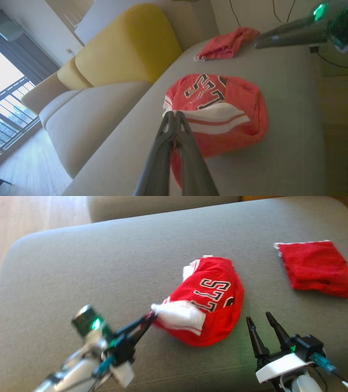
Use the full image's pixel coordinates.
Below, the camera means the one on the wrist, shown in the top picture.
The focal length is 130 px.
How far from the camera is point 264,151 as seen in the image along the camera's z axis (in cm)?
20.0

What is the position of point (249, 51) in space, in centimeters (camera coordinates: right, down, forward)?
(23.5, -16.3, 40.7)

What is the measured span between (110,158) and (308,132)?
1.332ft

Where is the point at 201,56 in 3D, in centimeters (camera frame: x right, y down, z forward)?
(9.7, -16.4, 46.1)

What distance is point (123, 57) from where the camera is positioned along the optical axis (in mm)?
795

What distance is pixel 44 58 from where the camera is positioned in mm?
2706

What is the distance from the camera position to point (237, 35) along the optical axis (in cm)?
40.2

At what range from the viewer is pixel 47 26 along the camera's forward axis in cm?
171.3

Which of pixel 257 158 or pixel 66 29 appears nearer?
pixel 257 158

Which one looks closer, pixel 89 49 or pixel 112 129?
pixel 112 129

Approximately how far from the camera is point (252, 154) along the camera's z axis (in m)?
0.201

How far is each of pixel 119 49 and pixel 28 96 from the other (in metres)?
2.359

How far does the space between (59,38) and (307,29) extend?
2572 mm

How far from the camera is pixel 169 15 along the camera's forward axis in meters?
0.778

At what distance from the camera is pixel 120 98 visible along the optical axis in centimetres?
69.0

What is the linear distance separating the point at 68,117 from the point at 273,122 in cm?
107.9

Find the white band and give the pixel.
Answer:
(215, 117)

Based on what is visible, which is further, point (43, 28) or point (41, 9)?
point (43, 28)
